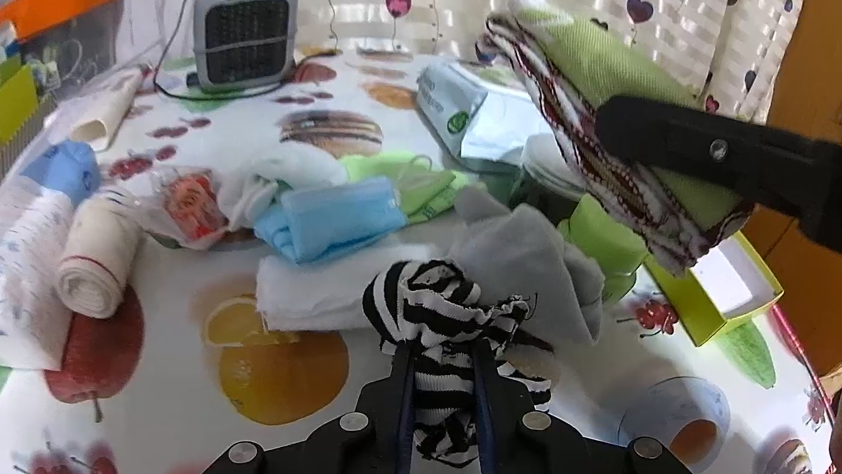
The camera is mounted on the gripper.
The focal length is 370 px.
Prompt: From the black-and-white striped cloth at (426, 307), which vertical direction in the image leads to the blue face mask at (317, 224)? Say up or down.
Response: up

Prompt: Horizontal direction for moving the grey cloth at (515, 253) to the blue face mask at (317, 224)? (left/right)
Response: left

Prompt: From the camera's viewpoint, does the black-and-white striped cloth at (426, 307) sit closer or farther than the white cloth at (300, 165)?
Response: closer

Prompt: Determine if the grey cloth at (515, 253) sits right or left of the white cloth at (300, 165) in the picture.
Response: right

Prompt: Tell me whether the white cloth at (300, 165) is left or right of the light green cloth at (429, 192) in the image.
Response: left

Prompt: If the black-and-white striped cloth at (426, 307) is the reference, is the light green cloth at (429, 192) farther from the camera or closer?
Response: farther

